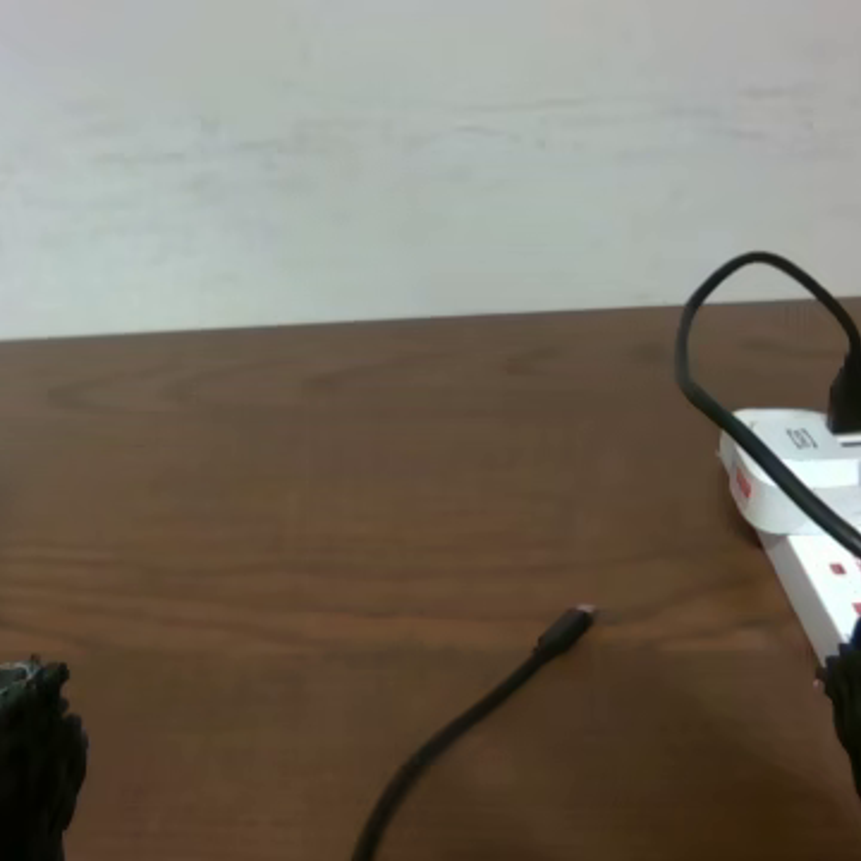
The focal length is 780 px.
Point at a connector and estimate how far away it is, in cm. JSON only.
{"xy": [852, 393], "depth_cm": 31.6}
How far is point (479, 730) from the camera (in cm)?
28.4
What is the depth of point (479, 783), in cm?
26.6
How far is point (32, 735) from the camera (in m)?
0.087
